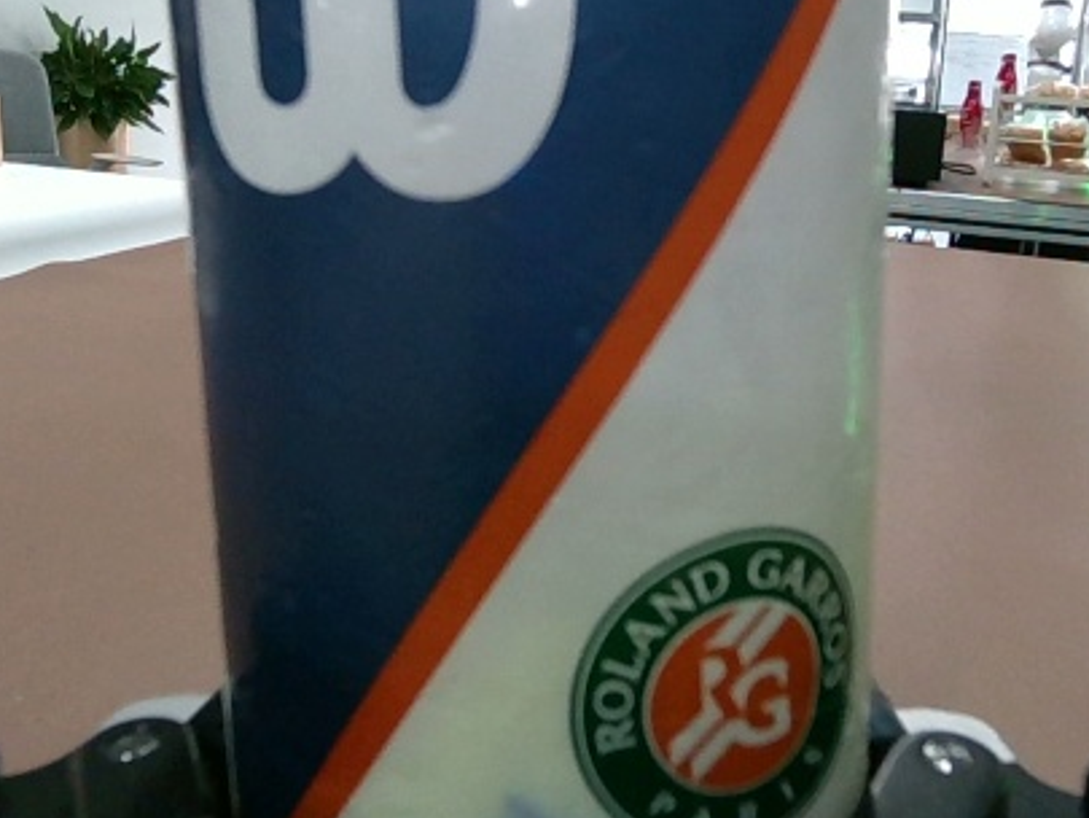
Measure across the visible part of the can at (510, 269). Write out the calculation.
Actual size ~ 5.6 cm
Edge pixels: (197, 269), (883, 269)
Size in pixels = 883 - 197 = 686 px
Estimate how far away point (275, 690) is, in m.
0.086
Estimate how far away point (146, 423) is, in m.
0.474
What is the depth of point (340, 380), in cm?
7.7
